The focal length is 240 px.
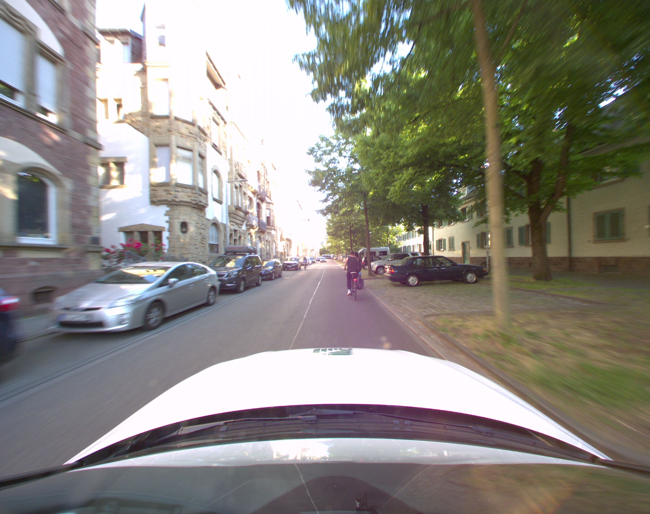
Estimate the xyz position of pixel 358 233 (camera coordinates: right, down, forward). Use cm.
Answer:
(337, -259, 2858)

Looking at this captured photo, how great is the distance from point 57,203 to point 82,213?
0.60 m

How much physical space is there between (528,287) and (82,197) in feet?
50.9

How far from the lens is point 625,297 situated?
259 inches

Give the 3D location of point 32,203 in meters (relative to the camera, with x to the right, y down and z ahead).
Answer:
(-8.44, -1.47, 6.92)

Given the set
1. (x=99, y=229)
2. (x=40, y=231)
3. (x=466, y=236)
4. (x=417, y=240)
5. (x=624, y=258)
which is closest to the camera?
(x=40, y=231)

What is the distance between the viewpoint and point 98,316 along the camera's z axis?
4681 mm

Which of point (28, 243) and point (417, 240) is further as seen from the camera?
point (417, 240)

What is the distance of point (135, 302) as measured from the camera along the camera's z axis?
199 inches

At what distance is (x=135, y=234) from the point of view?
526 inches

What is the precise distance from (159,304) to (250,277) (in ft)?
21.4

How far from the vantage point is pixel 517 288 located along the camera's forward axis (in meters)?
9.14

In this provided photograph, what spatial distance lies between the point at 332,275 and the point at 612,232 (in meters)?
16.2

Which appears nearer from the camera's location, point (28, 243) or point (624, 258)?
point (28, 243)

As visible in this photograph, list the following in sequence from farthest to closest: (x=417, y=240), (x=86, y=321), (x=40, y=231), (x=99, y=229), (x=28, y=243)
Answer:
(x=417, y=240), (x=99, y=229), (x=40, y=231), (x=28, y=243), (x=86, y=321)

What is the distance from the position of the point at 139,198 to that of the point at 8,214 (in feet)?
27.0

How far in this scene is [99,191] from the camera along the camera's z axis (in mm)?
8243

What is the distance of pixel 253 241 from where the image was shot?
25.1 meters

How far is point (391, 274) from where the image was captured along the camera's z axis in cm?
1202

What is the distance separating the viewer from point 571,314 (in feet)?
17.7

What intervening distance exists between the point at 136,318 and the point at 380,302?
21.3 ft

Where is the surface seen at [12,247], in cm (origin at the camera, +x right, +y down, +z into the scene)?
(-770, -19, 590)

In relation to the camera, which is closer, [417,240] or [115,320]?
[115,320]
